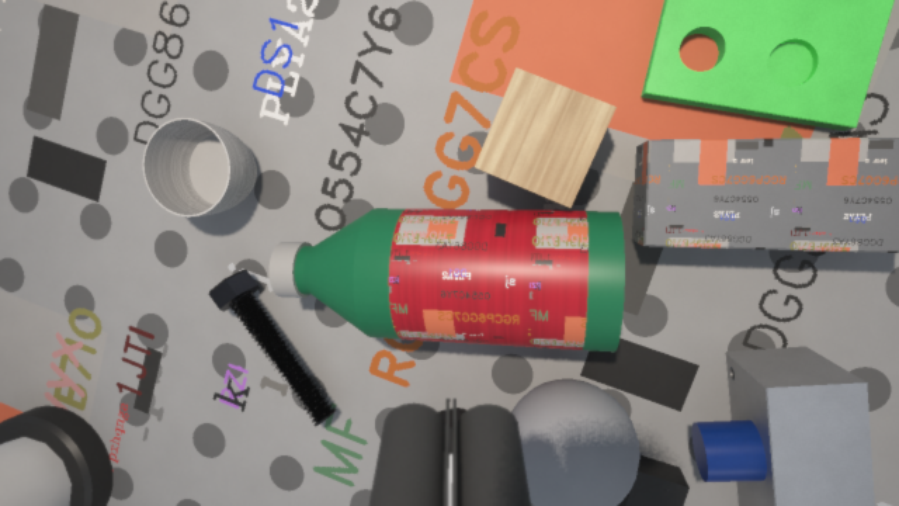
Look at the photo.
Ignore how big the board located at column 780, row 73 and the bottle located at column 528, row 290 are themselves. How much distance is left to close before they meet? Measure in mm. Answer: 62 millimetres.
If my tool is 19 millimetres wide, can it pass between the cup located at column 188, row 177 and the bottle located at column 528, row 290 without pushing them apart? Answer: Yes.
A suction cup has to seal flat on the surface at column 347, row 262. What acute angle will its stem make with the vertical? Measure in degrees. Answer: 34°.
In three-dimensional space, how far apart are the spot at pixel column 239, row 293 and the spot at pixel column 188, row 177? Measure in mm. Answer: 78 millimetres.
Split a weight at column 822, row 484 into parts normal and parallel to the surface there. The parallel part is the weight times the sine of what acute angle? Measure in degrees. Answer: 0°.
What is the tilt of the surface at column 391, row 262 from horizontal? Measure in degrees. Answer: 17°.
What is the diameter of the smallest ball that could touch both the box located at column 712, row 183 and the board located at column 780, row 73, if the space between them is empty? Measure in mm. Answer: 7 millimetres.
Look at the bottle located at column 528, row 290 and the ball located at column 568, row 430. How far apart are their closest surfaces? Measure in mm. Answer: 19 millimetres.
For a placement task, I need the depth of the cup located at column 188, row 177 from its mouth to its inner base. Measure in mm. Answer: 32 millimetres.
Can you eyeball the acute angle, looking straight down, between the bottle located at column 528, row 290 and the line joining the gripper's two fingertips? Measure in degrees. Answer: 0°.
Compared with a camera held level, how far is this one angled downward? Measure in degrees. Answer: 78°.
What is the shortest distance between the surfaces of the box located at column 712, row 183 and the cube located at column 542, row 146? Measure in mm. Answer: 20 millimetres.
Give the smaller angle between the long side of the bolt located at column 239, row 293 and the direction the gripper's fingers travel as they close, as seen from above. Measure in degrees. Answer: 53°.
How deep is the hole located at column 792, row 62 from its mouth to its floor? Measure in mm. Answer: 5 millimetres.
